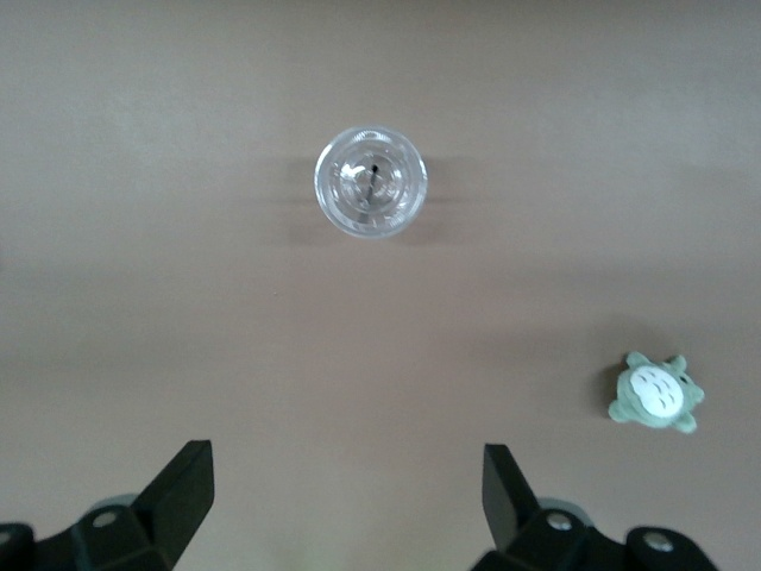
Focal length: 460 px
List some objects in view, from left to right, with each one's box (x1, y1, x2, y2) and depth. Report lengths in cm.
- clear glass cup: [314, 126, 428, 238]; 41.4 cm
- green plush toy: [609, 352, 705, 433]; 54.2 cm

